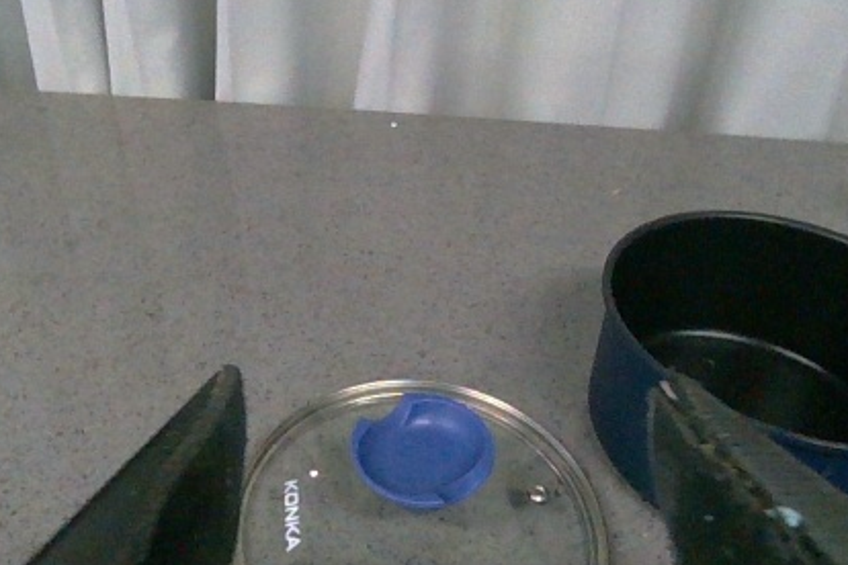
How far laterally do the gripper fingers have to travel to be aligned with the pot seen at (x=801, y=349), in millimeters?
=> right by 233 millimetres
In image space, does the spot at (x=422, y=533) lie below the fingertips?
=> yes
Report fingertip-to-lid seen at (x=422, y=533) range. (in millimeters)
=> 283 millimetres
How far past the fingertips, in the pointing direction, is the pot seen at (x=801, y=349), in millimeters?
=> 280 millimetres
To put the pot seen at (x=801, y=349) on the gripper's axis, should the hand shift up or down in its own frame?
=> down
